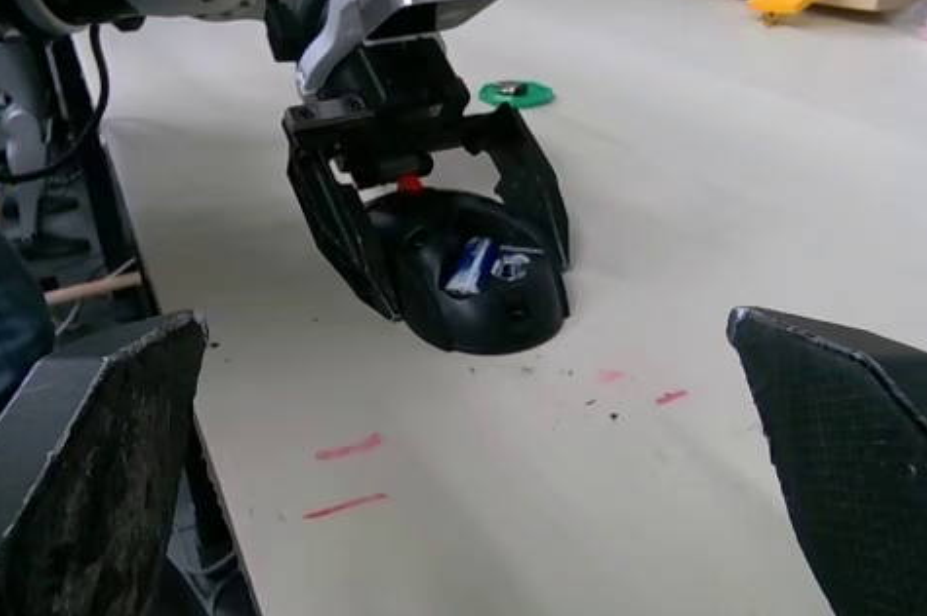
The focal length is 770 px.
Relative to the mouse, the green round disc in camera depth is farther.
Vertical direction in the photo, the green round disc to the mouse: down.
